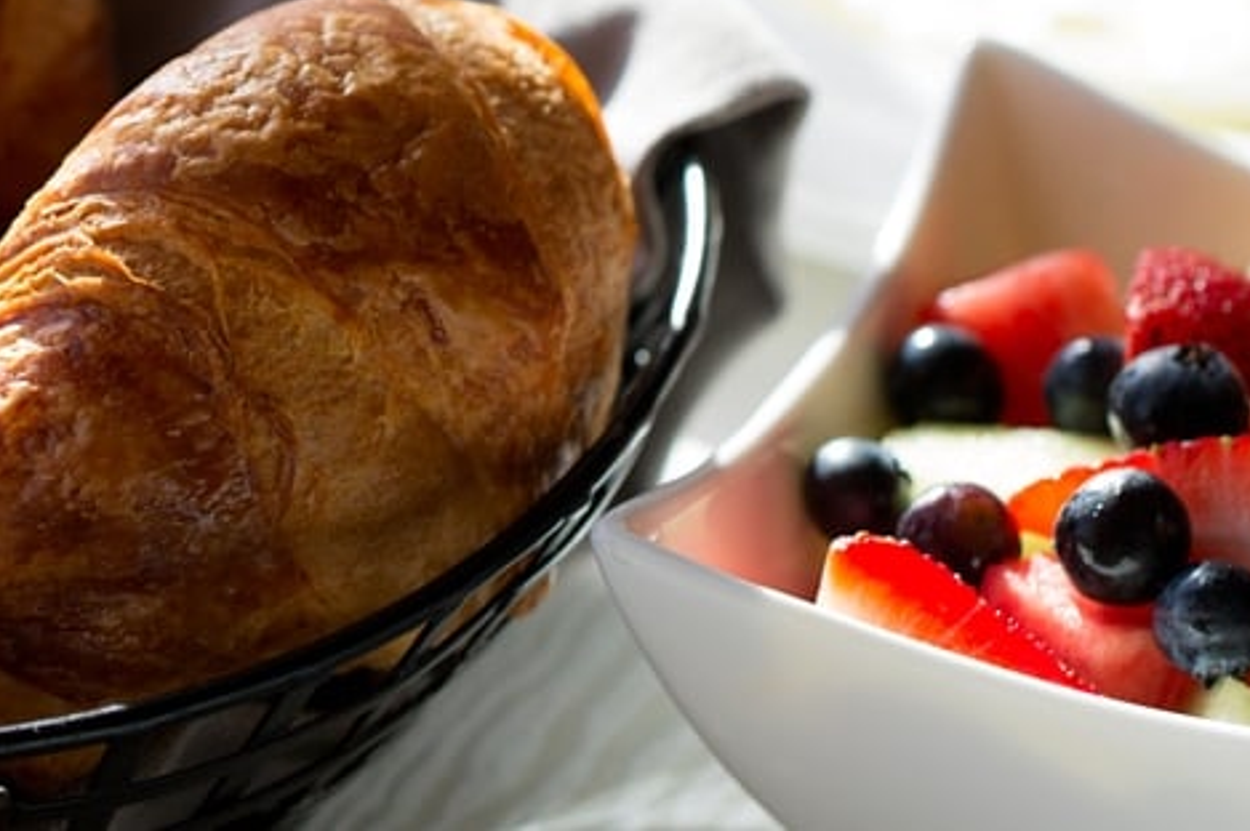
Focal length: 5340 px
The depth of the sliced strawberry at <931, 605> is 50.0 cm.
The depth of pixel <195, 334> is 48.9 cm.
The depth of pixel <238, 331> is 49.1 cm.
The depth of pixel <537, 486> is 51.2 cm.
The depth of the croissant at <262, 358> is 49.1 cm.
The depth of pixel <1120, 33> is 78.2 cm.
